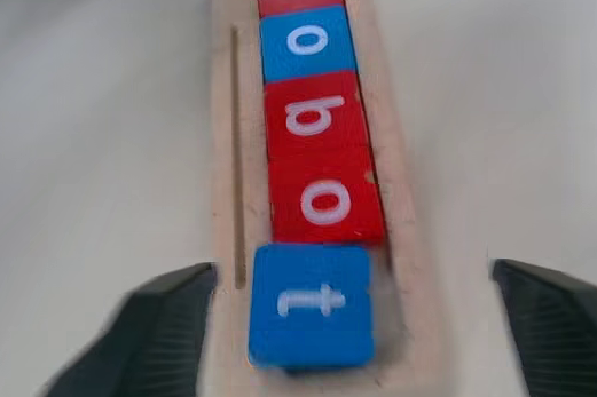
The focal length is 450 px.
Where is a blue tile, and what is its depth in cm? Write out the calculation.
Position in the image: (307, 44)
Edges: (261, 50), (349, 36)
Size in pixels = √((349 − 261)² + (50 − 36)²) = 89 px
Actual size ≈ 3.5 cm
Distance from the camera = focal length × actual size / size in pixels = 450 × 3.5 / 89 = 17.7 cm
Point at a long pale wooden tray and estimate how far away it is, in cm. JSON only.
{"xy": [411, 371], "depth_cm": 12.8}
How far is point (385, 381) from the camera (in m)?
0.128
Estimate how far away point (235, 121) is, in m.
0.171
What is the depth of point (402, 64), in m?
0.173
